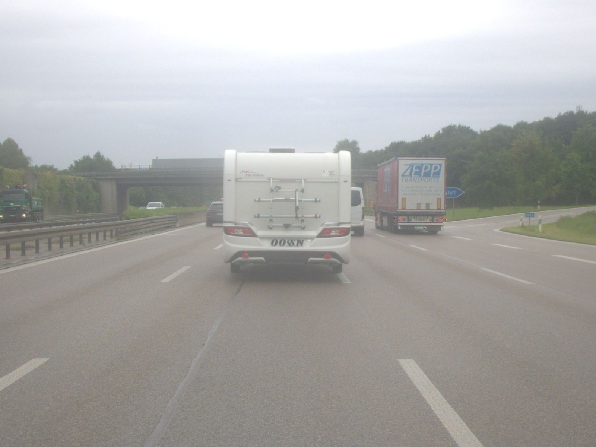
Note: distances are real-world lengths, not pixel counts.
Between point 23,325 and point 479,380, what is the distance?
21.7 ft

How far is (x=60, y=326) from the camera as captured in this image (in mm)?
15667

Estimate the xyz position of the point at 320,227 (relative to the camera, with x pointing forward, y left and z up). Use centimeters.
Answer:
(2314, -40, -6)

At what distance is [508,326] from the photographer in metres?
15.9

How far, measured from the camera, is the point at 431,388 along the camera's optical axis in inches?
412

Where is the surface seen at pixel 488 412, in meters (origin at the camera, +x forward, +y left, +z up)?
(9.43, -1.41, -1.38)

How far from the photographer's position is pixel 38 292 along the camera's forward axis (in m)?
20.8

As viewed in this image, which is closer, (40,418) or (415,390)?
(40,418)

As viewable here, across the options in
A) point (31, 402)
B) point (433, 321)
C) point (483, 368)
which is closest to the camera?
point (31, 402)

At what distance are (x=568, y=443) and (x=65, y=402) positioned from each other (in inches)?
151

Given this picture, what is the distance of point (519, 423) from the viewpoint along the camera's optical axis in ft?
29.5

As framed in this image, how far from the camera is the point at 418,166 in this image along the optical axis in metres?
64.6

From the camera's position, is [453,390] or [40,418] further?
[453,390]

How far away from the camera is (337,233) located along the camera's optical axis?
2304cm

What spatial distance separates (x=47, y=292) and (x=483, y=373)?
11.0 metres

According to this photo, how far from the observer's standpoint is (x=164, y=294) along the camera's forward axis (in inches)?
811

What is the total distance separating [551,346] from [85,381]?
18.1 ft

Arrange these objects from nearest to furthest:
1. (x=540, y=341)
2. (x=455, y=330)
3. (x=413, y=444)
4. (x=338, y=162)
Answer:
(x=413, y=444) < (x=540, y=341) < (x=455, y=330) < (x=338, y=162)

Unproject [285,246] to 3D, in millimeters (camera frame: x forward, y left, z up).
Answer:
(22941, 222, -406)

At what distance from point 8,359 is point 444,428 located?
17.0ft

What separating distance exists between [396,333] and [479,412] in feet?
18.0

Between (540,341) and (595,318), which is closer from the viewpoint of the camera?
(540,341)

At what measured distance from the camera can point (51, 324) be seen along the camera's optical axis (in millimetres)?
15537
